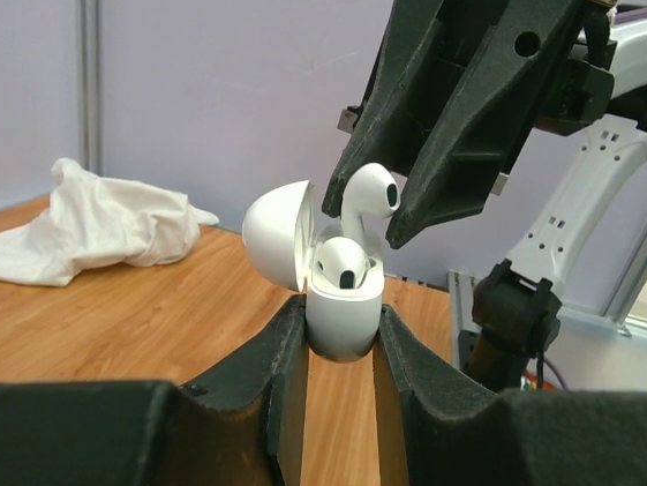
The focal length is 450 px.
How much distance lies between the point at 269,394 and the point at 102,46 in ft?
3.051

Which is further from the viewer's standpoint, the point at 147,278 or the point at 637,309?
the point at 637,309

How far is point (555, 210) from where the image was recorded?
46.9 centimetres

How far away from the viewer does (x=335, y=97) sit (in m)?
0.769

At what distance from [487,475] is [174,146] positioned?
0.903 meters

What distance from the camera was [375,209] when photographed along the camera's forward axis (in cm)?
12.2

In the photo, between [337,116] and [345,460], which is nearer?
[345,460]

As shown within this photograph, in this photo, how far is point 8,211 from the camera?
2.369 feet

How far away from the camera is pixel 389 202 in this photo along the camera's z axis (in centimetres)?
12.1

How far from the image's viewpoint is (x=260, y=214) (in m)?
0.118

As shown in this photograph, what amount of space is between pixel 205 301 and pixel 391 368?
53.2cm

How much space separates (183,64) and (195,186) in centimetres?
22.1

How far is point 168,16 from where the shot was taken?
78.3cm

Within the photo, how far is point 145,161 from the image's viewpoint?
0.891 meters

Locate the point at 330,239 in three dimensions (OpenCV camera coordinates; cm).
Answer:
(0.2, -0.1, 12.7)

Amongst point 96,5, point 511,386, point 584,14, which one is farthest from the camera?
point 96,5

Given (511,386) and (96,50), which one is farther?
(96,50)

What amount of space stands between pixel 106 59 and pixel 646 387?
3.363 ft

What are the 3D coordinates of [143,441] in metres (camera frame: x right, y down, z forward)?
(-0.014, 0.015, 0.034)

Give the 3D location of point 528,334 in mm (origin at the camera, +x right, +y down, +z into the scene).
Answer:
(213, 95, 455)

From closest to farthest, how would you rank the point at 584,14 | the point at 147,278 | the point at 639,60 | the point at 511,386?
the point at 584,14 < the point at 639,60 < the point at 511,386 < the point at 147,278

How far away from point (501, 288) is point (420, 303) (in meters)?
0.227

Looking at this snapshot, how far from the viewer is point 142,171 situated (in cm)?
90.2
